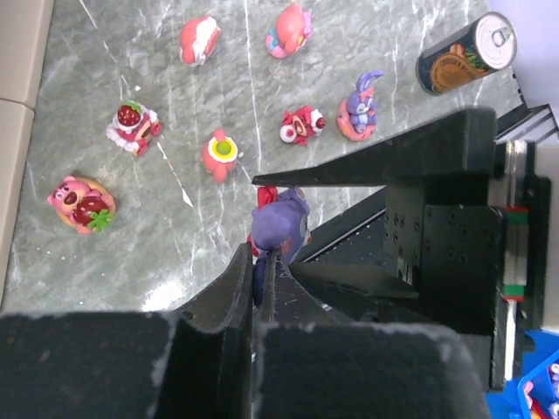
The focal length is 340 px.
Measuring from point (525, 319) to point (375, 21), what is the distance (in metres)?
0.510

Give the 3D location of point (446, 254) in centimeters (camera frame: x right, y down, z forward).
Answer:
(6.8, 1.7, 13.7)

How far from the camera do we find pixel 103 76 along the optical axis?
1.263ft

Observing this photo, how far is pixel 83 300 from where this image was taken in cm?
37.9

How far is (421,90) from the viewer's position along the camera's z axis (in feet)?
1.750

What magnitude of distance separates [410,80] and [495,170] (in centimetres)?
47.2

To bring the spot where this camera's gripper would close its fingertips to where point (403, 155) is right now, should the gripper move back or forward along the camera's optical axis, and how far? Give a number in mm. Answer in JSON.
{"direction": "back", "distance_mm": 18}

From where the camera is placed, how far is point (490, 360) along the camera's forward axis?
0.356 ft

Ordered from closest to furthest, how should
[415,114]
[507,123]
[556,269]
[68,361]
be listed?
1. [68,361]
2. [556,269]
3. [415,114]
4. [507,123]

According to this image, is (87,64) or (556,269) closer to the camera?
(556,269)

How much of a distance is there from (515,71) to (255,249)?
0.725m

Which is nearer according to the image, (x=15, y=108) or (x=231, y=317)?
(x=231, y=317)

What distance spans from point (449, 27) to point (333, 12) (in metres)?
0.215

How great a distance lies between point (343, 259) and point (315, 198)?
0.097 metres

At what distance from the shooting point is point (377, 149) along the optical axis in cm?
14.1

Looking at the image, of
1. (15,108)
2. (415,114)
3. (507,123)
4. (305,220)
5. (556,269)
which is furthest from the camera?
(507,123)

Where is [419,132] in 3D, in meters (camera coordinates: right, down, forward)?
(0.051, -0.029, 0.124)

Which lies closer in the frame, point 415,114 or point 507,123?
point 415,114

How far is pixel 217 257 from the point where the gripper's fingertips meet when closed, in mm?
291

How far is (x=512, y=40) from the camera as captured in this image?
0.452 m

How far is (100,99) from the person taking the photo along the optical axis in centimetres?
38.4

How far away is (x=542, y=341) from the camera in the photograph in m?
0.463

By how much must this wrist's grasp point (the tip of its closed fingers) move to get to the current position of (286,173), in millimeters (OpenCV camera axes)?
(10, -38, 31)

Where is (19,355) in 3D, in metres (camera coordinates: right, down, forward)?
(-0.024, 0.013, 0.031)

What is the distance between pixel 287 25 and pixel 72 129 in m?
0.273

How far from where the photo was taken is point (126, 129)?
1.115 feet

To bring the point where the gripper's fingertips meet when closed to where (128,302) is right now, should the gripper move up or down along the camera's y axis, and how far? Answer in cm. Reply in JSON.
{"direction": "down", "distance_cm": 8.8}
